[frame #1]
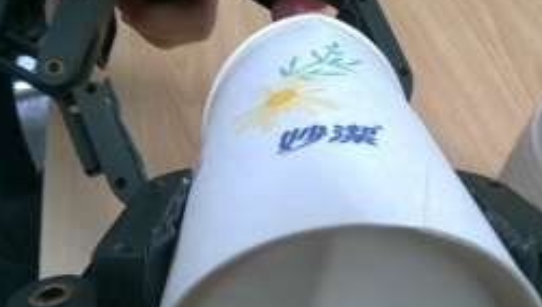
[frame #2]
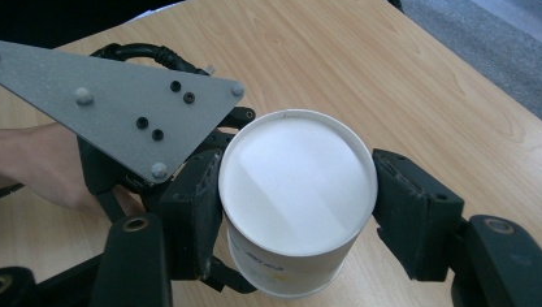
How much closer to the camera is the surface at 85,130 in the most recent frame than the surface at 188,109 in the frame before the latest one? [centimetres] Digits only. 22.5
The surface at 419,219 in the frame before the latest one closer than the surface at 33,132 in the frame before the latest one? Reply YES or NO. YES
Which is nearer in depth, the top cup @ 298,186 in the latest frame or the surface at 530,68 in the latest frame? top cup @ 298,186 in the latest frame
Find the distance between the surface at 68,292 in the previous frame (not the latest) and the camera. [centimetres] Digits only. 6.6
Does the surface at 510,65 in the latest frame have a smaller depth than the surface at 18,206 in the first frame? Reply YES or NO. NO
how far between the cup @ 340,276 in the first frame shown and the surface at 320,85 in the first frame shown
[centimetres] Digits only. 3.5
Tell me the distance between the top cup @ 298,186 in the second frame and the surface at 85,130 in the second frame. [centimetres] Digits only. 7.7
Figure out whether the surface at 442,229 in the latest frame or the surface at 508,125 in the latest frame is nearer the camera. surface at 442,229 in the latest frame
